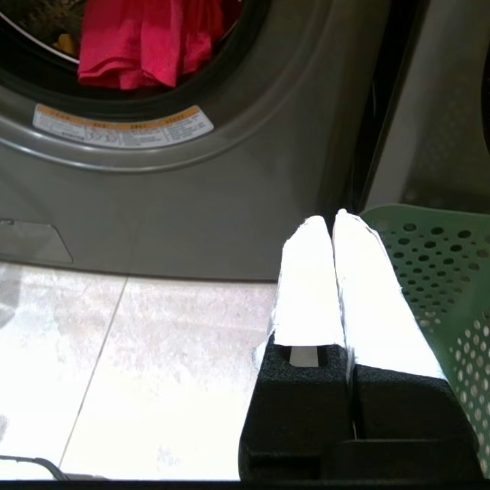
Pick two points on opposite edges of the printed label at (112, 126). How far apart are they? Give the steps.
Actual span ≈ 24.7 cm
Edges: (34, 125), (213, 128)
Span in pixels = √((213 - 34)² + (128 - 125)²) = 179 px
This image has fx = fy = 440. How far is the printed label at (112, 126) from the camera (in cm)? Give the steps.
Depth = focal length · actual span / span in pixels = 440 · 24.7 / 179 = 60.7 cm
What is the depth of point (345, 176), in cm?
66.2
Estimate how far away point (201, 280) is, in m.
0.859
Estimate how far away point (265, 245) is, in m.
0.764
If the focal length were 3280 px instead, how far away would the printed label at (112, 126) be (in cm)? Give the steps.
Depth = focal length · actual span / span in pixels = 3280 · 24.7 / 179 = 452.6 cm
